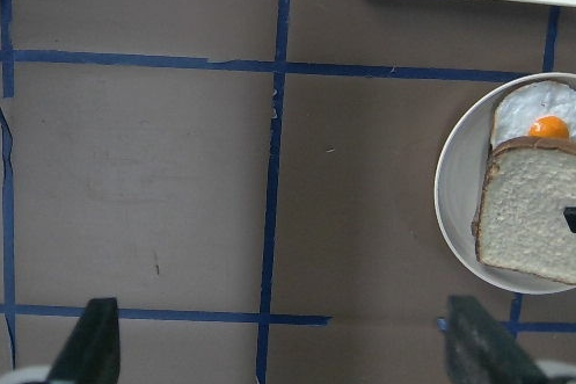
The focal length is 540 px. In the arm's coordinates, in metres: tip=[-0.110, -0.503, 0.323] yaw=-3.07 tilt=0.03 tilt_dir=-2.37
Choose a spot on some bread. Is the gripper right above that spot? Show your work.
Bread: pixel (538, 176)
Spot straight below the gripper: (244, 147)
Error right in the picture ≈ 0.239 m
Error up in the picture ≈ -0.021 m
Picture right, in the arm's axes = (cos(yaw), sin(yaw)) = (cos(-3.07), sin(-3.07)) = (-0.997, -0.072)
Picture up, in the arm's axes = (-sin(yaw), cos(yaw)) = (0.072, -0.997)
Move = error right × picture right + error up × picture up = 0.239 × (-0.997, -0.072) + (-0.021) × (0.072, -0.997) = (-0.240, 0.004) m
New position = tip + move = (-0.110, -0.503) + (-0.240, 0.004) = (-0.350, -0.499) m
Length of the move = √((-0.240)² + 0.004²) = 0.240 m
Lined up (within 0.02 m)? 0.240 ≥ 0.02, so no
